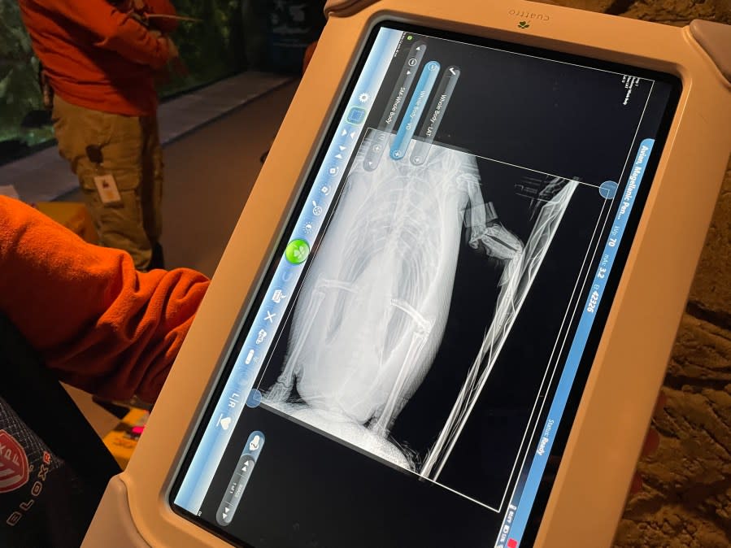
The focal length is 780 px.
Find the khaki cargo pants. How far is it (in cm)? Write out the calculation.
Pixel: (126, 170)
Edges: (87, 108), (149, 264)
Apparent span = √((149 − 87)² + (264 − 108)²) = 168 px
Actual span ≈ 58.0 cm
Distance from the camera = focal length × actual span / apparent span = 780 × 58.0 / 168 = 269.3 cm
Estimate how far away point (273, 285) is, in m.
0.970
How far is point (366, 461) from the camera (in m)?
0.878
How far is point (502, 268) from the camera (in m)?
0.891
